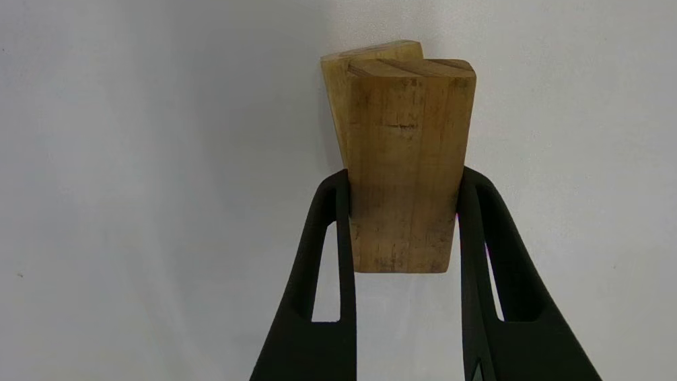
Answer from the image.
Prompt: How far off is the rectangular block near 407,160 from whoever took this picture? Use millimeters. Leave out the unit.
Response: 115

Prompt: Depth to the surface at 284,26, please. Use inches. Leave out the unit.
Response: 7.4

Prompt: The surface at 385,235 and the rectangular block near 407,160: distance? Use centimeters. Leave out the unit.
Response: 2.4

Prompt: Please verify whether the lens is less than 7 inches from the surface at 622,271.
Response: No.

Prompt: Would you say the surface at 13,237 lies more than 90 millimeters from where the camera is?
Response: Yes.

